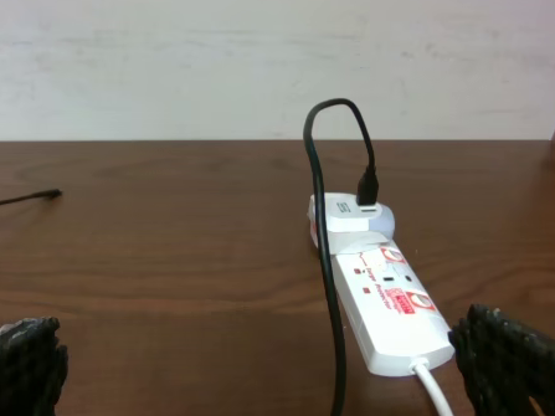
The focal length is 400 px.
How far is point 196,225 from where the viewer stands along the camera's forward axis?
42.0cm

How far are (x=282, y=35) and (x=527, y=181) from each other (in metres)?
0.380

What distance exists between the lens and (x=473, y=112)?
0.647 meters

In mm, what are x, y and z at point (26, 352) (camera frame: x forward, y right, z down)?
(81, -53, 30)

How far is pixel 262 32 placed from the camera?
53.8 centimetres

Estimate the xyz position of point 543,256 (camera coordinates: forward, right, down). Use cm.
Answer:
(41.7, 26.1, 4.8)

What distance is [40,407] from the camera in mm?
84

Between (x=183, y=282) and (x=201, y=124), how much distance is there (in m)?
0.312

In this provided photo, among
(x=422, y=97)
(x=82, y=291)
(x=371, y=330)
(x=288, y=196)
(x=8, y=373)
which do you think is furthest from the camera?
(x=422, y=97)

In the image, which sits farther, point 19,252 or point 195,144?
point 195,144

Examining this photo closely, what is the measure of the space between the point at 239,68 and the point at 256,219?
0.788ft

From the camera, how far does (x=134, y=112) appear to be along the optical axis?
0.569 metres

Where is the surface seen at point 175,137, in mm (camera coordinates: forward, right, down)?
(599, -154, -107)

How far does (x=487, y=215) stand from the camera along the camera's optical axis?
47.7 cm

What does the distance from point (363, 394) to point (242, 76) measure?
43.9cm

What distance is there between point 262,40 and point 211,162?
17.9 centimetres

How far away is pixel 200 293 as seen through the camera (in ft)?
1.106

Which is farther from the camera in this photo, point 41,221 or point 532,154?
point 532,154

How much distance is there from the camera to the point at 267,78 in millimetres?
572

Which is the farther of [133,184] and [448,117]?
[448,117]

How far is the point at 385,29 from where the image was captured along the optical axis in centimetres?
56.0

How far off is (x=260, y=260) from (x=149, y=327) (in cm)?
12.0

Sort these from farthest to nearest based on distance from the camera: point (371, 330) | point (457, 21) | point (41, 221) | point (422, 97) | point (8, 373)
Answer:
point (422, 97), point (457, 21), point (41, 221), point (371, 330), point (8, 373)
